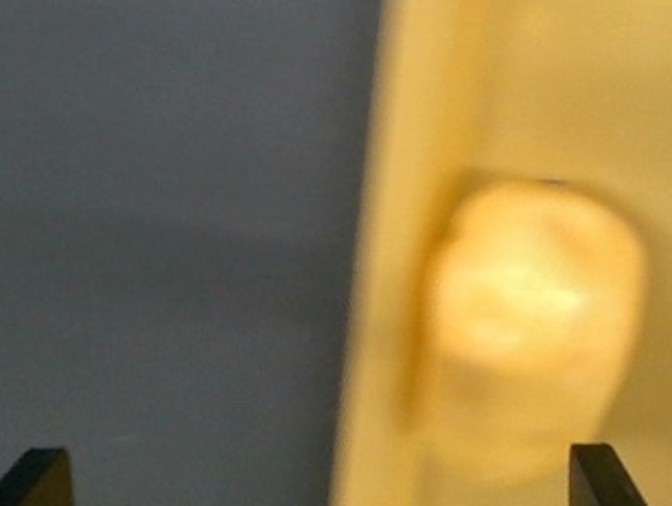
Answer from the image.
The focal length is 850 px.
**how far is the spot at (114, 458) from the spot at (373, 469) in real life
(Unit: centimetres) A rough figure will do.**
about 11 centimetres

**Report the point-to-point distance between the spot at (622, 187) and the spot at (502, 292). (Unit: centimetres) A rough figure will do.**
about 6 centimetres

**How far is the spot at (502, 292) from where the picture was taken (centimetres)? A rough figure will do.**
about 22 centimetres

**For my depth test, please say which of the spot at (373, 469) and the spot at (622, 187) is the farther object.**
the spot at (373, 469)

